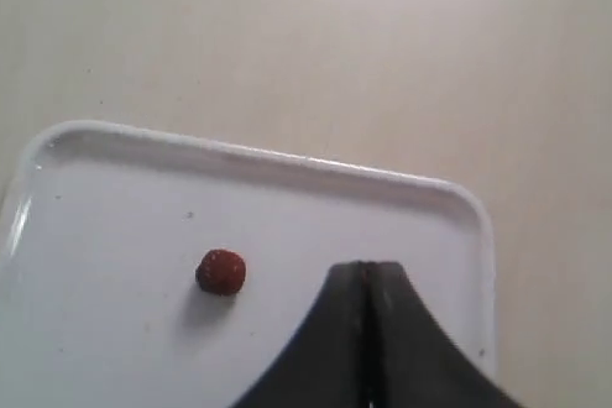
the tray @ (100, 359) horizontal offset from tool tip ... left by 12 cm
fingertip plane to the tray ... 14 cm
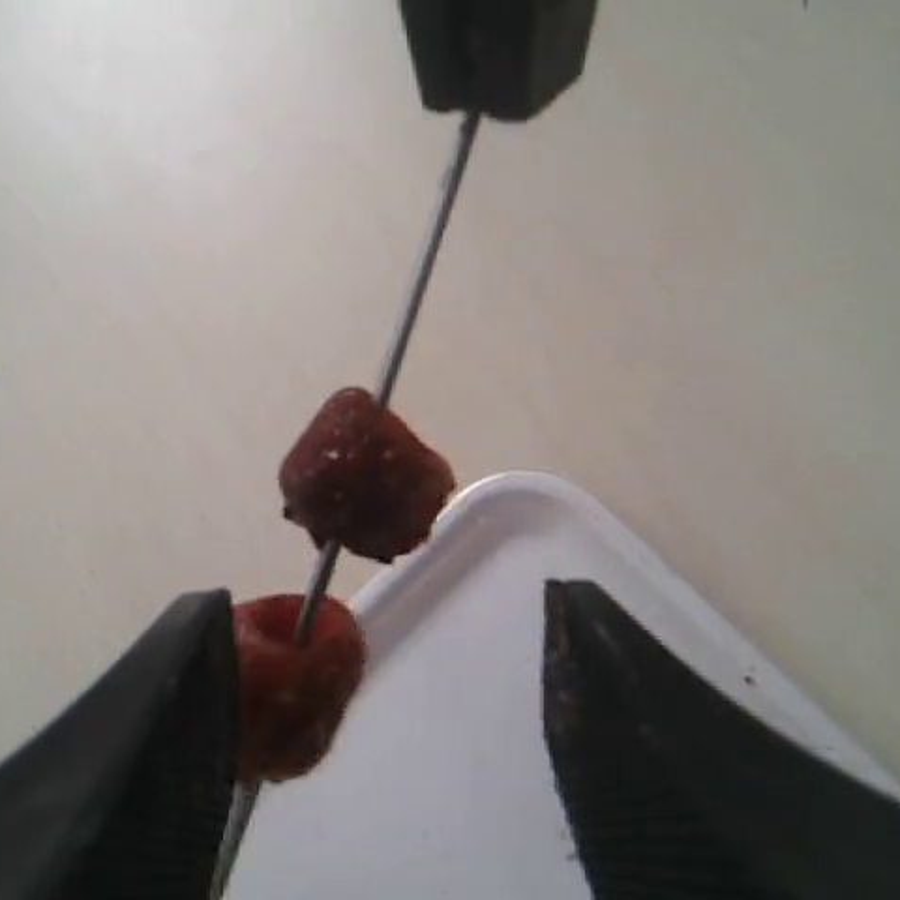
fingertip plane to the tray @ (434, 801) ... 12 cm
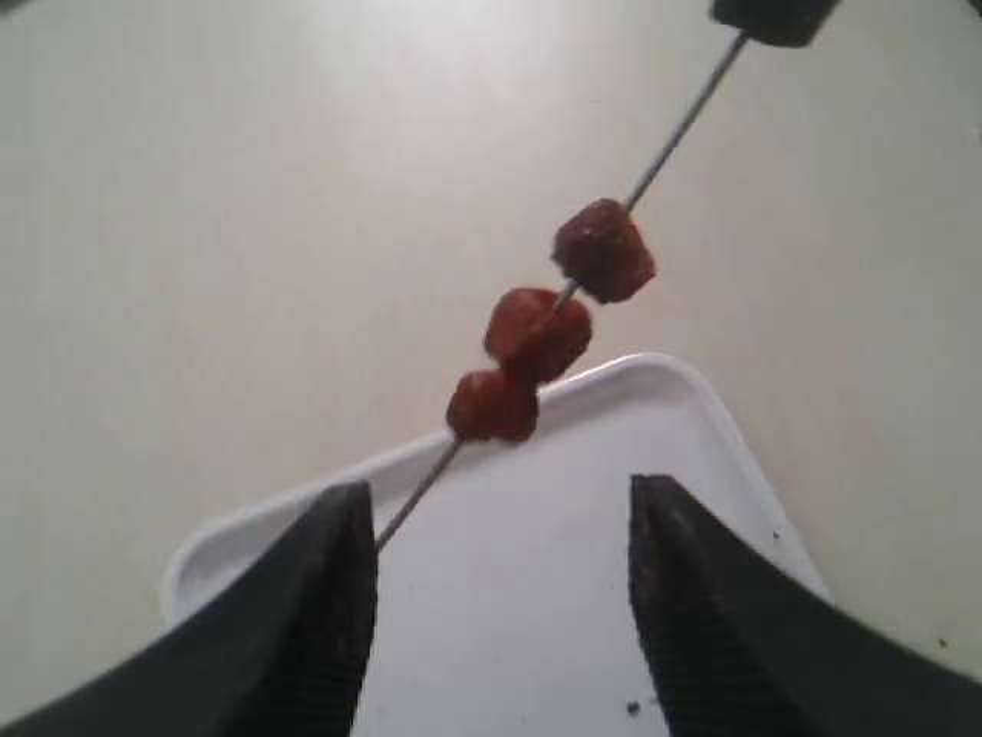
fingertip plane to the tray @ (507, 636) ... 15 cm
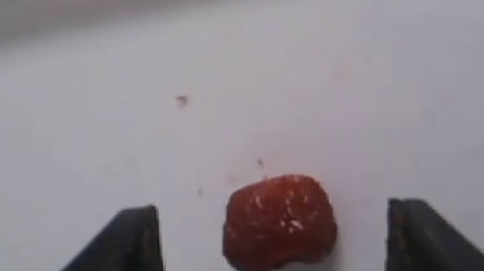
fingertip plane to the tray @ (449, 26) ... 3 cm
